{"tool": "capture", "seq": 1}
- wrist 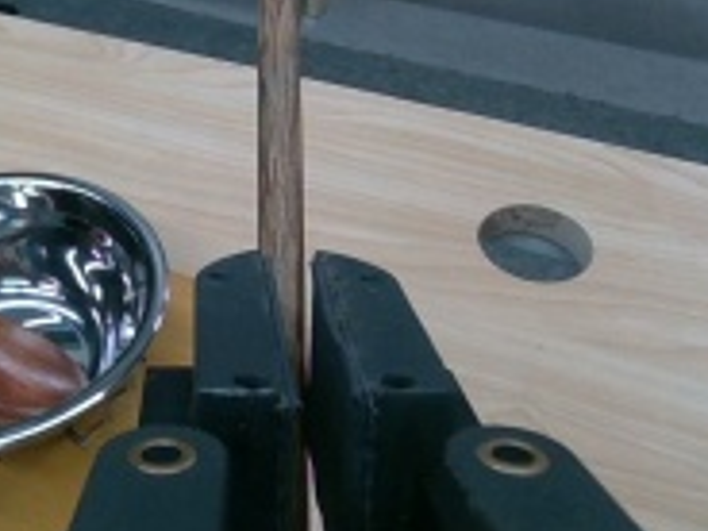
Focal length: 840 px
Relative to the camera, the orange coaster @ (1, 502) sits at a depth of 10.9 inches.
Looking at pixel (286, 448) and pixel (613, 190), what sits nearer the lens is pixel (286, 448).
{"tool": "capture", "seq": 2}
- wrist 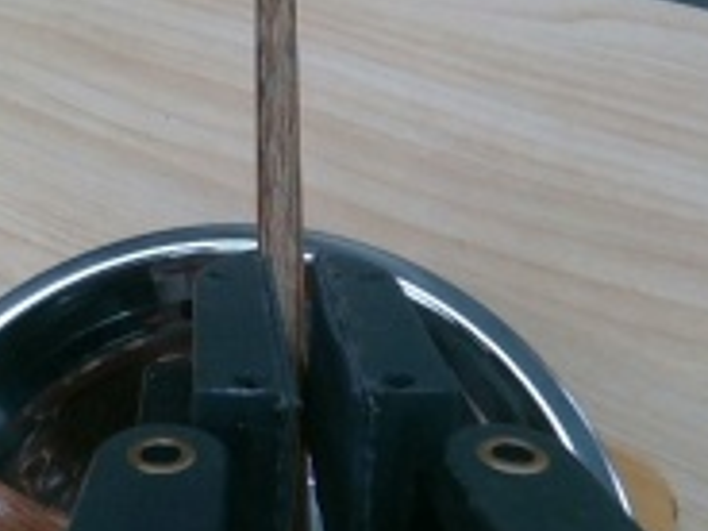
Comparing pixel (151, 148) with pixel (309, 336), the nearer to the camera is pixel (309, 336).
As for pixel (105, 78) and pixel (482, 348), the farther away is pixel (105, 78).
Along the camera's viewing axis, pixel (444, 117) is 10.4 inches out.
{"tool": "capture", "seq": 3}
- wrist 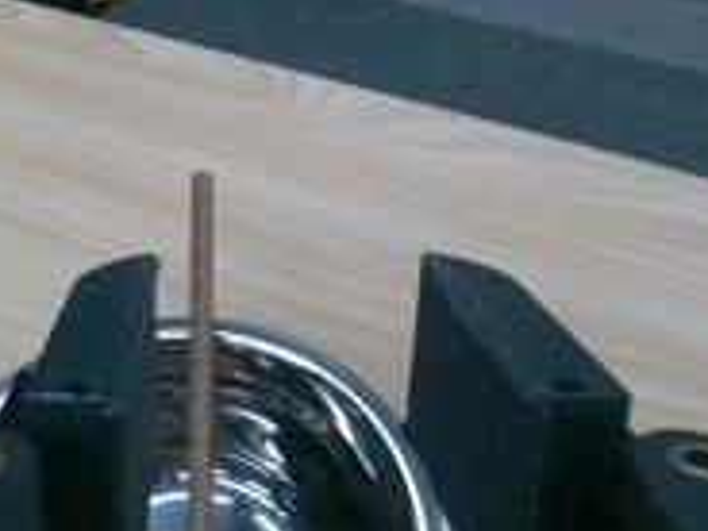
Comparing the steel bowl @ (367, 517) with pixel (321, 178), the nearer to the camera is the steel bowl @ (367, 517).
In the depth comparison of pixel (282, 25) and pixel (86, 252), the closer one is pixel (86, 252).
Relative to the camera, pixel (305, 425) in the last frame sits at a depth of 9.1 inches.
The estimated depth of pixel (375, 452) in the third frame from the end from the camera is 3.0 inches.
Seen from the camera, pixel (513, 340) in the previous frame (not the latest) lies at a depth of 6.3 inches.
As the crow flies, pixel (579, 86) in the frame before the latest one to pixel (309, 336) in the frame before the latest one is 7.9 inches.
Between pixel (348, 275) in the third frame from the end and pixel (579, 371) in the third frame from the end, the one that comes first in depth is pixel (348, 275) in the third frame from the end.
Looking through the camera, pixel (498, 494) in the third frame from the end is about 2.7 inches away.
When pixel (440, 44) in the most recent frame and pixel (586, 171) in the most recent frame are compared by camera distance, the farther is pixel (440, 44) in the most recent frame.
